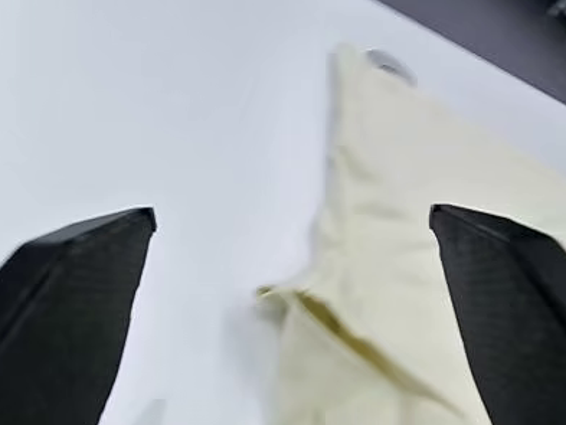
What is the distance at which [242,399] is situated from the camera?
0.201 m

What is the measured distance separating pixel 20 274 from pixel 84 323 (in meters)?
0.014

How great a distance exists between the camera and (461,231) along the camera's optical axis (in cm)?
8.6

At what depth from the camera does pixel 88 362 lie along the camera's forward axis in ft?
0.255

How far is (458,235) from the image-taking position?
0.087 metres

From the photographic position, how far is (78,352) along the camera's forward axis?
0.074 metres

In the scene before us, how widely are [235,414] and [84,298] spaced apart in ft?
0.467

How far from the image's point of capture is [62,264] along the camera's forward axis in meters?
0.070

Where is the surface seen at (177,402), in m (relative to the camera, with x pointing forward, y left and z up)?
(0.192, 0.044, -0.081)

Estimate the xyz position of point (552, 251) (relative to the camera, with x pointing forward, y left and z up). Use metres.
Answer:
(0.065, -0.042, -0.006)

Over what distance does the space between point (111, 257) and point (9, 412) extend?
32mm

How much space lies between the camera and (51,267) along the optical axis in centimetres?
6.8

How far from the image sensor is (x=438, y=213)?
98 mm

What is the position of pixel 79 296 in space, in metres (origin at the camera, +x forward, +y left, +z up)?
(0.075, 0.033, -0.014)

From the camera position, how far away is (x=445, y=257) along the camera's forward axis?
95 mm
